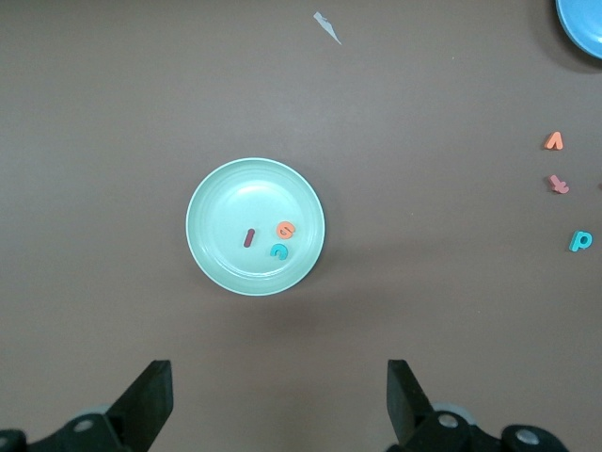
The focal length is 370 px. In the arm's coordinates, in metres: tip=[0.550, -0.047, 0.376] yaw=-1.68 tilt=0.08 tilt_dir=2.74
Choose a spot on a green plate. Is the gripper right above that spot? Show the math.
Green plate: at (251, 193)
Going straight down, the gripper lands at: (302, 231)
Error right in the picture ≈ -0.073 m
Error up in the picture ≈ 0.055 m
Picture right, in the arm's axes = (cos(yaw), sin(yaw)) = (cos(-1.68), sin(-1.68)) = (-0.109, -0.994)
Picture up, in the arm's axes = (-sin(yaw), cos(yaw)) = (0.994, -0.109)
Move = error right · picture right + error up · picture up = -0.073 · (-0.109, -0.994) + 0.055 · (0.994, -0.109) = (0.063, 0.067) m
Target = tip + move = (0.550, -0.047) + (0.063, 0.067) = (0.613, 0.020) m
Length of the move = √(0.063² + 0.067²) = 0.092 m
Lined up (within 0.02 m)? 0.092 ≥ 0.02, so no
